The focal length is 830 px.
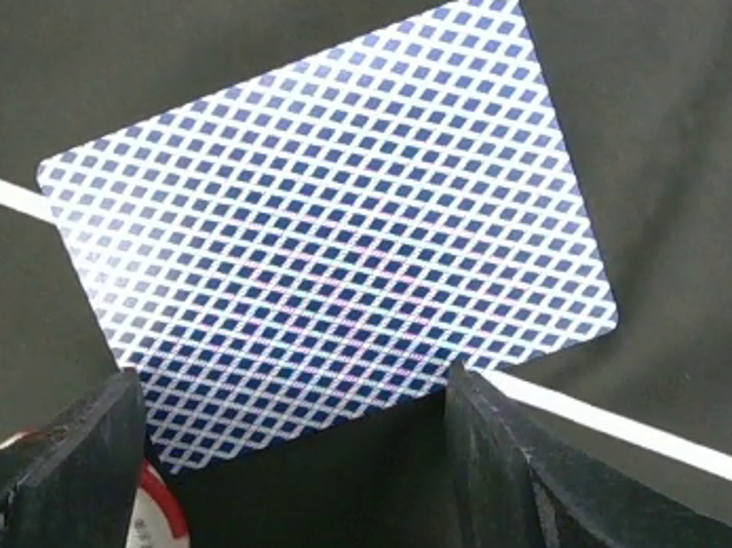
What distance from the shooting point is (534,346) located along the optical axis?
0.15m

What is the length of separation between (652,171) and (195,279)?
83mm

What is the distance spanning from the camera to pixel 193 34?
5.54 inches

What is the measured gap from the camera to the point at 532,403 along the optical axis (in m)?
0.15

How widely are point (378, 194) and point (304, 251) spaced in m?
0.02

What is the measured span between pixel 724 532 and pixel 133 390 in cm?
9.4

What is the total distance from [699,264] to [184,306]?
92 millimetres

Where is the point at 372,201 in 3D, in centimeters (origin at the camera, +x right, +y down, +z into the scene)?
(0.1, -1.3, 14.5)

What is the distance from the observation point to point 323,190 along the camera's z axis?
0.14 meters

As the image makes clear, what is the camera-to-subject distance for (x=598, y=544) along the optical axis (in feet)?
0.24

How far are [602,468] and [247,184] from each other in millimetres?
76

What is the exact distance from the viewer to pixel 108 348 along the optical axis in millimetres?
151

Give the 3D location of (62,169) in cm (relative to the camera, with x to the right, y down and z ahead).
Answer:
(-5.3, -1.8, 14.3)

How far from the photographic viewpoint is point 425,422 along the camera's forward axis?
0.15 m

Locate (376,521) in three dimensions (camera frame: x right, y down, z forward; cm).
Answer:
(0.2, 4.8, 15.9)

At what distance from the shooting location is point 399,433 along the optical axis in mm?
156

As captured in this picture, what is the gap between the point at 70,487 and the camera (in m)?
0.10

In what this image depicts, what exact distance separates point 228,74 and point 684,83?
7.8 centimetres
